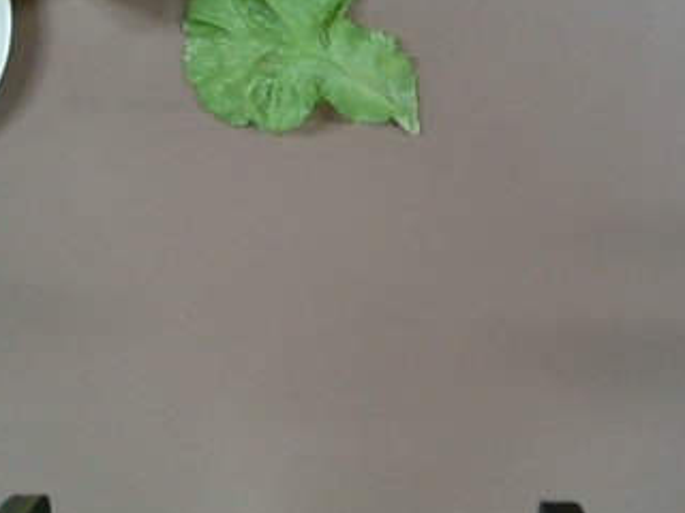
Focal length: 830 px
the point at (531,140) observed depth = 55.8 cm
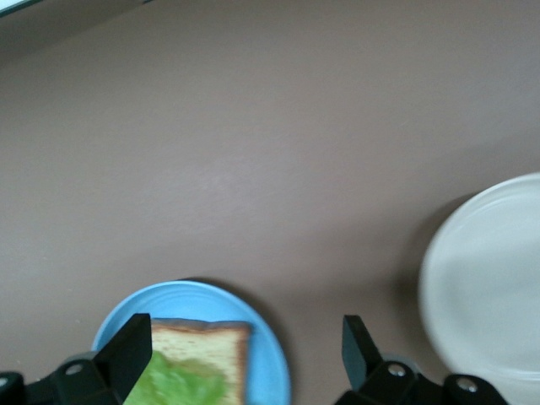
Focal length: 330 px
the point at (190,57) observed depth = 33.5 cm
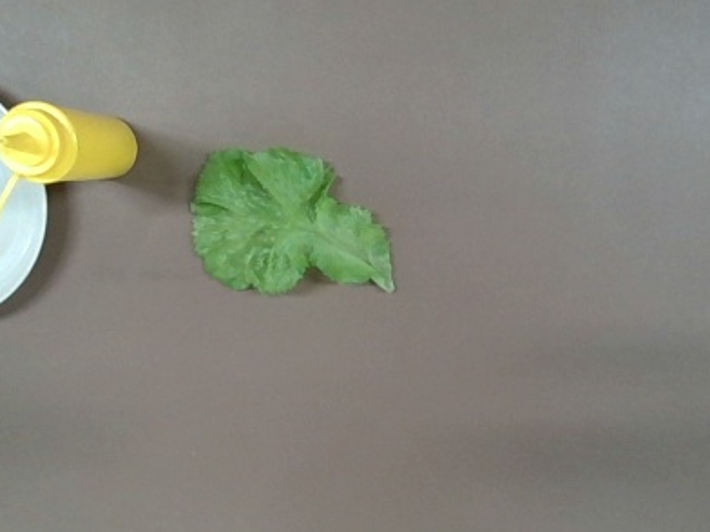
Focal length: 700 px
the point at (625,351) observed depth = 57.6 cm
